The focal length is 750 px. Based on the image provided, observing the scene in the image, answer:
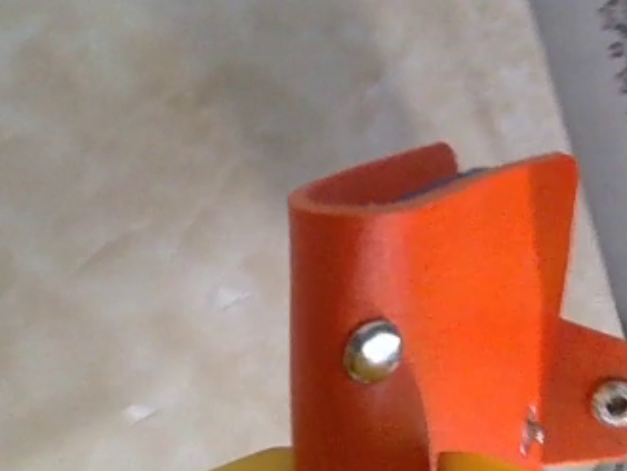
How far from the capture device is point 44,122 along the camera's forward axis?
8.42 inches

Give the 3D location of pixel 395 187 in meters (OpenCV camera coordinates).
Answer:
(0.011, -0.006, 0.101)

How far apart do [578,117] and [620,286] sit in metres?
0.164

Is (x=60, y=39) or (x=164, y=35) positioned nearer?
(x=60, y=39)

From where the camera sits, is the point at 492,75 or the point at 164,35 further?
the point at 492,75

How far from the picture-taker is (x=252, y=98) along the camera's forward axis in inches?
11.39

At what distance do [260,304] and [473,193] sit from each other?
180 mm

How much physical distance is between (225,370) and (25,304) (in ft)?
0.241

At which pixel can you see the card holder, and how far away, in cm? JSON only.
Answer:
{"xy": [427, 306], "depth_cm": 8.8}

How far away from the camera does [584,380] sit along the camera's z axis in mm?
142

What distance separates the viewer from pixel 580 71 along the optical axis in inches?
26.11

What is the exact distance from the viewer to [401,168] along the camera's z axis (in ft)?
0.347

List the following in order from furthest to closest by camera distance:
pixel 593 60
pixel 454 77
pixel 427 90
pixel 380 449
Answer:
1. pixel 593 60
2. pixel 454 77
3. pixel 427 90
4. pixel 380 449

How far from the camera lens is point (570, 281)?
54.0 cm

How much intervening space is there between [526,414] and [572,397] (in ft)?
0.054

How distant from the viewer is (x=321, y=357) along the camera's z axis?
0.078m

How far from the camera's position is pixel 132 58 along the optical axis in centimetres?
24.4

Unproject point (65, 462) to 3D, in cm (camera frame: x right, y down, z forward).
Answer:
(-6.3, 5.8, 19.8)
